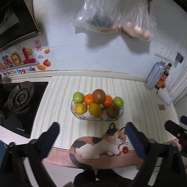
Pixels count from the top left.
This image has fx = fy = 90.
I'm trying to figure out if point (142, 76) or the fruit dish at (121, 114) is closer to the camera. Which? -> The fruit dish at (121, 114)
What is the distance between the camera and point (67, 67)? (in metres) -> Approximately 0.576 metres
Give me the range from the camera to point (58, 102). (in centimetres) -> Approximately 48.5 centimetres
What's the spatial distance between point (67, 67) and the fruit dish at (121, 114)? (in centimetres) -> Approximately 45.9 centimetres
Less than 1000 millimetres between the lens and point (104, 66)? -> Yes
